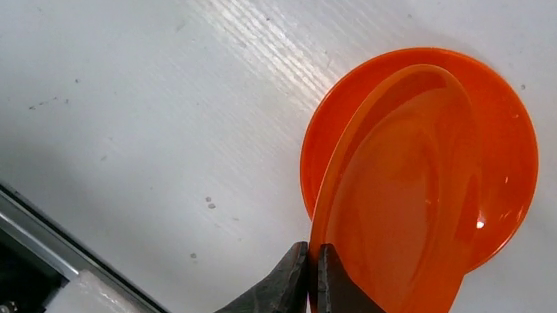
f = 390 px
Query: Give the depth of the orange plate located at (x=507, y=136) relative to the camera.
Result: about 0.247 m
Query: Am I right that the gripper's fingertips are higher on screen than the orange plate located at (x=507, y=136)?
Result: no
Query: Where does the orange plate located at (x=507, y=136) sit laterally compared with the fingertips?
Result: 0.118 m to the right
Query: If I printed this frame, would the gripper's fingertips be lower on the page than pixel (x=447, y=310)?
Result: no
